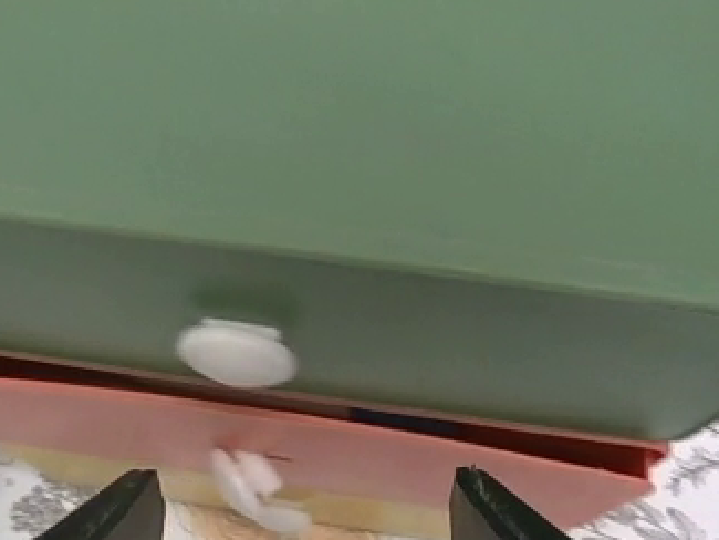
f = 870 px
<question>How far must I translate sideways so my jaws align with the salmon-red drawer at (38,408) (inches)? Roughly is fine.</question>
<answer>left 3 inches</answer>
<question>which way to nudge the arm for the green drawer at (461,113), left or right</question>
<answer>right</answer>
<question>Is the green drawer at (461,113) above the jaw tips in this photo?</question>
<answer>yes</answer>
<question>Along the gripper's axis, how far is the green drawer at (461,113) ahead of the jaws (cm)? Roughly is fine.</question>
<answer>~4 centimeters</answer>
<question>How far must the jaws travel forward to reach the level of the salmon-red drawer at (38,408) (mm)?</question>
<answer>~52 millimeters</answer>
